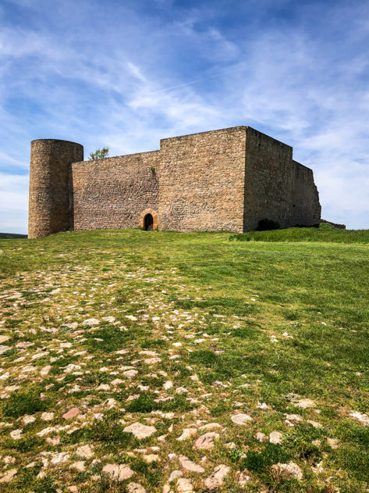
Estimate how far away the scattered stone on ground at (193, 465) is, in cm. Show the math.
Edges: (178, 457), (203, 472)
Real span ≈ 20.6 cm
Span in pixels = √((203 − 178)² + (472 − 457)²) = 29 px
Focal length ≈ 330 px
Distance = focal length × real span / span in pixels = 330 × 20.6 / 29 = 234.4 cm
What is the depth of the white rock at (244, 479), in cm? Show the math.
Edges: (247, 474), (239, 485)
Real span ≈ 8.8 cm
Span in pixels = √((247 − 239)² + (485 − 474)²) = 14 px
Distance = focal length × real span / span in pixels = 330 × 8.8 / 14 = 207.4 cm
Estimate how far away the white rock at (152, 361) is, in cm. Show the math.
Edges: (144, 362), (161, 360)
Real span ≈ 19.9 cm
Span in pixels = √((161 − 144)² + (362 − 360)²) = 17 px
Distance = focal length × real span / span in pixels = 330 × 19.9 / 17 = 386.3 cm
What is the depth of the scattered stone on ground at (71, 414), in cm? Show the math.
Edges: (62, 417), (78, 409)
Real span ≈ 16.2 cm
Span in pixels = √((78 − 62)² + (417 − 409)²) = 18 px
Distance = focal length × real span / span in pixels = 330 × 16.2 / 18 = 297.0 cm
